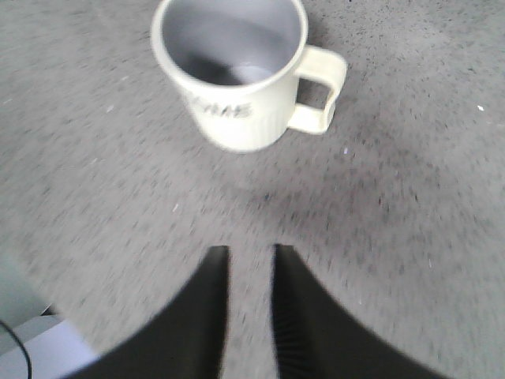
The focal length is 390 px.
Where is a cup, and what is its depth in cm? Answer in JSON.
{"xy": [235, 57], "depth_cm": 29.6}
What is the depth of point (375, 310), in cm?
26.0
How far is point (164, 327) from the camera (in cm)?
7.2
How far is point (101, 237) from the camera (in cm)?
28.4
